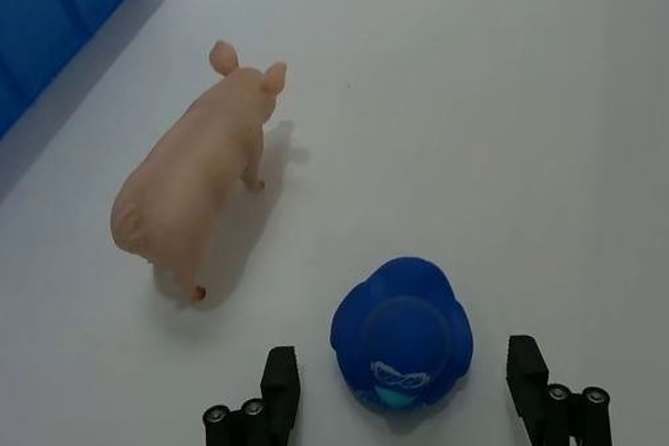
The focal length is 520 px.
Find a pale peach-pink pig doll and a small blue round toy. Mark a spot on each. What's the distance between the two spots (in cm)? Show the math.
Pale peach-pink pig doll: pixel (192, 181), depth: about 16.2 cm
Small blue round toy: pixel (402, 332), depth: about 15.0 cm
Offset across the image: about 7.9 cm
Depth offset = 16.2 - 15.0 = 1.2 cm
Straight-line distance = sqrt(offset across the image^2 + depth offset^2) = sqrt(7.9^2 + 1.2^2) = 8.0 cm
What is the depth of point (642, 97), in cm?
28.7
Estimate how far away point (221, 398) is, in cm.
17.5
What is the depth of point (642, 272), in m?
0.225
